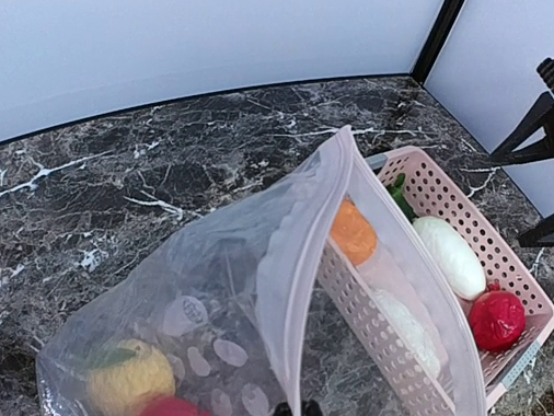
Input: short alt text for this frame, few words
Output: Clear zip bag beside pink produce basket
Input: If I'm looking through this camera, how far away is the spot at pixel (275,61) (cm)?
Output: 64.6
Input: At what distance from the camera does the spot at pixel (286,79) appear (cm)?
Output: 68.7
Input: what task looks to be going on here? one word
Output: Bagging
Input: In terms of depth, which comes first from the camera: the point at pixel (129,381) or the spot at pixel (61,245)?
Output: point at pixel (129,381)
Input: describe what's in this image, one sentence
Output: A translucent bag with a pale pink zipper, holding a yellow and a red item, is open on a dark marbled surface next to a pink perforated basket of toy-like produce.
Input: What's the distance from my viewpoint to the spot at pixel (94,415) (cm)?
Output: 25.5
